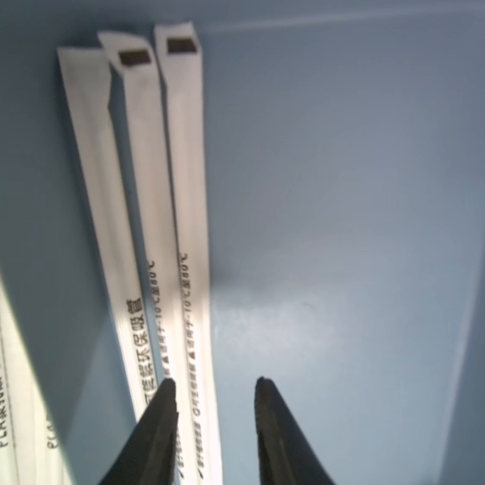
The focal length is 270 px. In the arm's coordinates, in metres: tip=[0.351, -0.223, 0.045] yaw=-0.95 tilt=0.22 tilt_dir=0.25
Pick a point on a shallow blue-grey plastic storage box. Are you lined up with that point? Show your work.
Shallow blue-grey plastic storage box: pixel (412, 128)
Going straight down, the gripper lands at: (218, 335)
Offset right in the picture ≈ 0.075 m
Offset up in the picture ≈ 0.085 m
Picture right, in the arm's axes = (cos(yaw), sin(yaw)) = (cos(-0.95), sin(-0.95)) = (0.582, -0.813)
Picture up, in the arm's axes = (-sin(yaw), cos(yaw)) = (0.813, 0.582)
Move = offset right × picture right + offset up × picture up = 0.075 × (0.582, -0.813) + 0.085 × (0.813, 0.582) = (0.113, -0.012) m
Goal = tip + move = (0.351, -0.223) + (0.113, -0.012) = (0.464, -0.235) m
Length of the move = √(0.113² + (-0.012)²) = 0.114 m
Lined up (within 0.02 m)? 0.114 ≥ 0.02, so no
